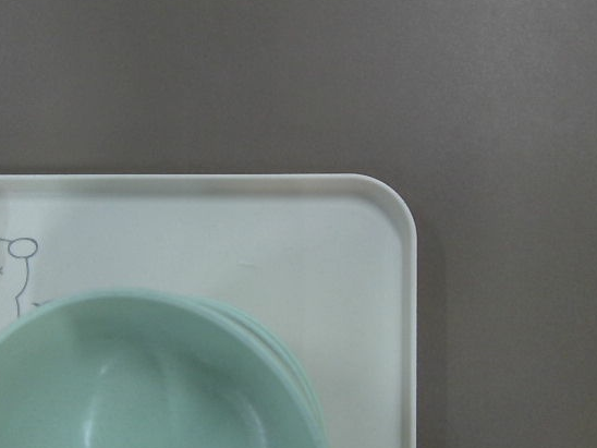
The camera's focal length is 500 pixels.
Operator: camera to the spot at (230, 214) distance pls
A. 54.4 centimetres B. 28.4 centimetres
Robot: B
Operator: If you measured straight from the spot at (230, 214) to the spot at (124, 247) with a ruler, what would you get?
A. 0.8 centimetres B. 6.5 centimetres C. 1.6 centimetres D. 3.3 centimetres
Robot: B
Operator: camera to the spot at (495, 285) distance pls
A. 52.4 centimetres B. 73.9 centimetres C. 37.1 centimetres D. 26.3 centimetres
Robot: D
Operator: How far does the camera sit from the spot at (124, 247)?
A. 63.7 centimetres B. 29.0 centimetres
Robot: B
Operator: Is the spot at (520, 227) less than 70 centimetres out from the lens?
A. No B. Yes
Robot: B
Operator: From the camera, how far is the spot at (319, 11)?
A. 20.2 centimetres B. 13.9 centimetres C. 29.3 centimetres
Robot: C
